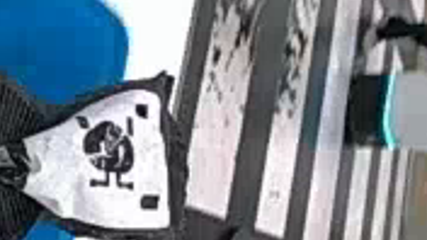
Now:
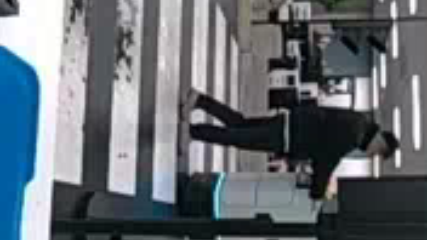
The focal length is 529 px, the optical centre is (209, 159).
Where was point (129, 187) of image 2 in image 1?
[278, 228]
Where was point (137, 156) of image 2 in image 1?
[290, 195]
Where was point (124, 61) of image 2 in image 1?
[288, 94]
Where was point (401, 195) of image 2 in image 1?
out of view
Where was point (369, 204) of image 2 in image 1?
out of view
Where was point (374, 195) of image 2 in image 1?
out of view
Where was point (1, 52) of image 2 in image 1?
out of view
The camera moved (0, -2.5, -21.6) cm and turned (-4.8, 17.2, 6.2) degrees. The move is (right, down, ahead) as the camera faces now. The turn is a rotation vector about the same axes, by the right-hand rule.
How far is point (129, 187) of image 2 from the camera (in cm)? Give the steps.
Match in image 1: (278, 228)
Lens distortion: small
Without the rotation = (278, 228) rotated by (4.8, -17.2, -6.2) degrees = (123, 184)
Shift in x = 123 − 129 = -6 px, too small to triangulate
Depth by eye ≈ 313.1 cm
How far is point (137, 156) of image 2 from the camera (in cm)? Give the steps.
Match in image 1: (290, 195)
Lens distortion: small
Without the rotation = (290, 195) rotated by (4.8, -17.2, -6.2) degrees = (131, 150)
Shift in x = 131 − 137 = -6 px, too small to triangulate
Depth by eye ≈ 325.7 cm
